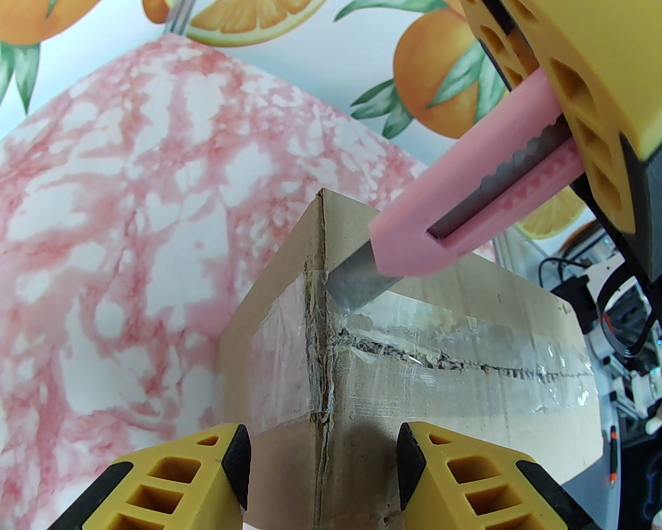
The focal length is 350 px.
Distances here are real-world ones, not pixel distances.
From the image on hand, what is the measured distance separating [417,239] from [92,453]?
230mm

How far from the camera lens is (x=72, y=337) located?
0.634ft

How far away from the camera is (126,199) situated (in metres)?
0.274

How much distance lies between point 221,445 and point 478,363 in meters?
0.108

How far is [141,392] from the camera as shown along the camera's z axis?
0.204 meters

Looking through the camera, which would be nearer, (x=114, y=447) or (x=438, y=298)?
(x=438, y=298)

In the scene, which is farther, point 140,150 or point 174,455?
point 140,150

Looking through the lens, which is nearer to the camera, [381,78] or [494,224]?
[494,224]

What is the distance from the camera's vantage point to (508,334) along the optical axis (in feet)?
0.500

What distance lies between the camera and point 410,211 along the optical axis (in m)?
0.072

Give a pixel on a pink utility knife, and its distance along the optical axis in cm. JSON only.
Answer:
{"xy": [465, 207], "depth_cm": 7.1}

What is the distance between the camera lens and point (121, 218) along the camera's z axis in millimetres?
262

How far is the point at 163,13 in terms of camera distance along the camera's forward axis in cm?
42.7

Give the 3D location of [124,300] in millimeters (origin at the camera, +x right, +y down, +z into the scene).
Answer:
(-148, 26, 230)

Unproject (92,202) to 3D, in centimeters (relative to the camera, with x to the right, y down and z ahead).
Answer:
(-20.3, -5.7, 25.3)

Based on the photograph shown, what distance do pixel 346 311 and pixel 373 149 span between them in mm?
478

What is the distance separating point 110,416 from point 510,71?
0.874 feet

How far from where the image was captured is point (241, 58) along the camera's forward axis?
0.549 meters

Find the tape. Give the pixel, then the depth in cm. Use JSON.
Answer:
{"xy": [465, 332], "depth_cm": 13.7}
